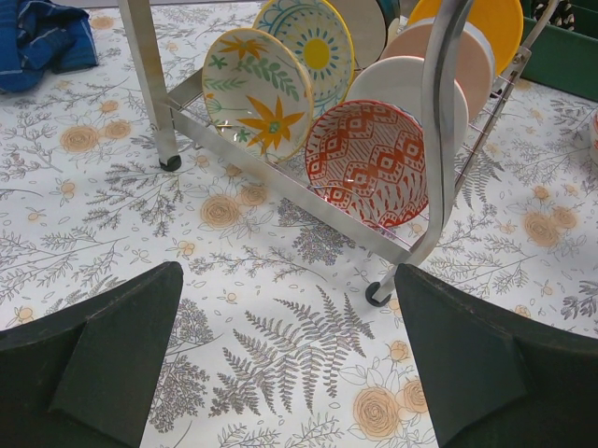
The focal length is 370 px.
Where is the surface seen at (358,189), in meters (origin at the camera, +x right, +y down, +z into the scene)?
(0.066, -0.038, 0.362)

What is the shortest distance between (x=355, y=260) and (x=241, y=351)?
0.14 metres

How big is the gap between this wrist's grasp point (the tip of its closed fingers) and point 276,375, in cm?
19.4

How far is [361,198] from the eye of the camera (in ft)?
1.17

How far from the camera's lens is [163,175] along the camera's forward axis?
0.39 m

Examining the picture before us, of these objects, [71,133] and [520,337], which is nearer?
[520,337]

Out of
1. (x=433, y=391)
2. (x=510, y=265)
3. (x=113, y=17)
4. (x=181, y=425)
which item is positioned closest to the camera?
(x=433, y=391)

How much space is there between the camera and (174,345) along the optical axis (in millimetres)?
312

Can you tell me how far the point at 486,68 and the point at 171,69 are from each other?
1.209 ft

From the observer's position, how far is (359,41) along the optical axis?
40.3cm

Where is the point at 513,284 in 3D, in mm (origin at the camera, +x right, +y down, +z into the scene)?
(233, 60, 381)

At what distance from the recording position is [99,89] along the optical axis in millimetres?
443

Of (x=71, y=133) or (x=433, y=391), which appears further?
(x=71, y=133)

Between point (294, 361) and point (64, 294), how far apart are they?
8.36 inches

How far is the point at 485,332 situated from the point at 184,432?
0.895 feet

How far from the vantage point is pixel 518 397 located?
0.231 feet

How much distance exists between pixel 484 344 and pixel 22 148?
465 millimetres

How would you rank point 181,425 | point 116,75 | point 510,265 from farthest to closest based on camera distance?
point 116,75, point 510,265, point 181,425

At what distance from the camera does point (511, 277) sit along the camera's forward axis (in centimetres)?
38.5

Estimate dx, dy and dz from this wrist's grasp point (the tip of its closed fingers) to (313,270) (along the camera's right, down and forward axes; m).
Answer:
(0.023, 0.024, 0.212)

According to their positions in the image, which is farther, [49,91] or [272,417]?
[49,91]

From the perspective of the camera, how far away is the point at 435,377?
11.1cm

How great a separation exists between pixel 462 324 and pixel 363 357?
0.821ft

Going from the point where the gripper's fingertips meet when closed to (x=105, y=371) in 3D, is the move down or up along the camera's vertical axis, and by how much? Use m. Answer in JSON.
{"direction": "down", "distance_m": 0.018}

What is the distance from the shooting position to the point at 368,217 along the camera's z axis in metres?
0.35

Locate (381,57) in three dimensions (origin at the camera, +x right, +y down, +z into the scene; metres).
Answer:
(0.094, -0.179, 0.382)

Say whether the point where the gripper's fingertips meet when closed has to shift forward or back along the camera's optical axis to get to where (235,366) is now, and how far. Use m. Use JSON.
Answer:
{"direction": "forward", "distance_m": 0.161}
